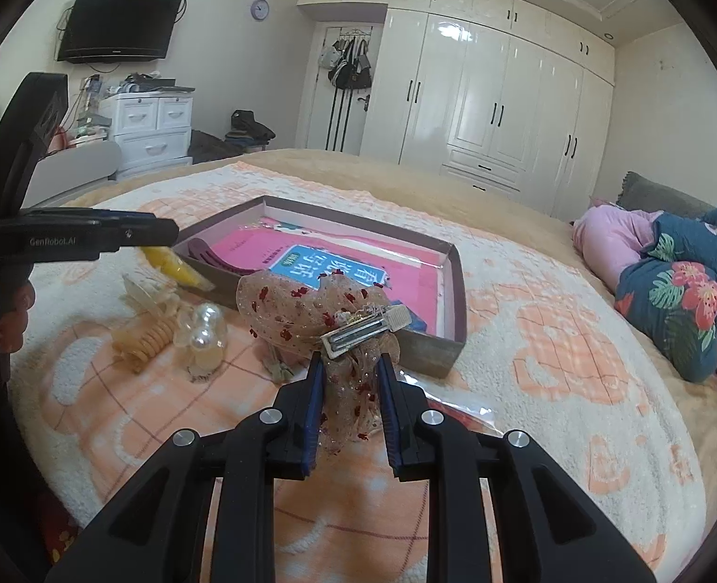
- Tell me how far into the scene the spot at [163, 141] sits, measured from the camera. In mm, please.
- 1173 mm
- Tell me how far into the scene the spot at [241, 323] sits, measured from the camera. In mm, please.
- 226 mm
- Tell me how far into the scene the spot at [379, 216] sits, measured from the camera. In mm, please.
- 536 mm
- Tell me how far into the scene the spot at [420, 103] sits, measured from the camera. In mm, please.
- 2208 mm
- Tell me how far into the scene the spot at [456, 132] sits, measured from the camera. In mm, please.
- 2252 mm
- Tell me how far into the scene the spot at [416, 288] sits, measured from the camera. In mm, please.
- 334 mm
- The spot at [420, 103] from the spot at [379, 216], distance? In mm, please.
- 2377 mm
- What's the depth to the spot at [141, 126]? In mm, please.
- 987 mm
